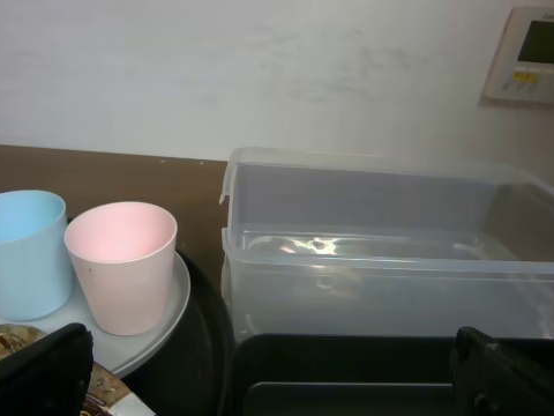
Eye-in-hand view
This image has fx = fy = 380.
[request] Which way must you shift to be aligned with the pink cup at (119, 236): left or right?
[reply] Left!
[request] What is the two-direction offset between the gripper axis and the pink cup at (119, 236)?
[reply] Move the gripper 12.2 centimetres left and 7.5 centimetres down.
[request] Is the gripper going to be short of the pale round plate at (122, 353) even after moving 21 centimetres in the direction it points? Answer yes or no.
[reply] No
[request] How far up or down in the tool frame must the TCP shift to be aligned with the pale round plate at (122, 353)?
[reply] Go 14.5 centimetres down.
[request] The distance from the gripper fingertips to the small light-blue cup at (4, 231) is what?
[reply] 29.9 centimetres.
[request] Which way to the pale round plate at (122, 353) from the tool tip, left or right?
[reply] Going by the photo, left.
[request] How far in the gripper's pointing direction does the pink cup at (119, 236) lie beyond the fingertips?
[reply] 19.1 centimetres more.
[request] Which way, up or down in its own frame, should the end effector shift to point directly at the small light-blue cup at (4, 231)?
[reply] Move down.
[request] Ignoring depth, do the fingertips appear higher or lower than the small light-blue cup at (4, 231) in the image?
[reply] The fingertips are lower in the image.
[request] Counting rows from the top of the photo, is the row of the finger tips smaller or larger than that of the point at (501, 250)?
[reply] The row number is larger for the finger tips.
